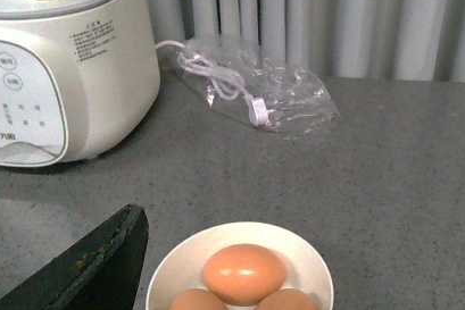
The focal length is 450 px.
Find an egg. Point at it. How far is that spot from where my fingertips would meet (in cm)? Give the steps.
Where the fingertips would meet: pixel (321, 219), depth ~ 10.0 cm
Egg: pixel (246, 271), depth ~ 30.6 cm
Forward = object depth - fingertip depth = 30.6 - 10.0 = 20.6 cm
Right of the fingertips ~ -3.5 cm
Down from the fingertips ~ 8.2 cm
Straight-line distance = sqrt(forward**2 + right**2 + down**2) = sqrt(20.6**2 + (-3.5)**2 + 8.2**2) = 22.4 cm
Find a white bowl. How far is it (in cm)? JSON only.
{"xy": [155, 295], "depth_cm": 28.7}
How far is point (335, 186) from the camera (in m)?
0.450
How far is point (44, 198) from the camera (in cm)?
42.8
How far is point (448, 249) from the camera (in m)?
0.381
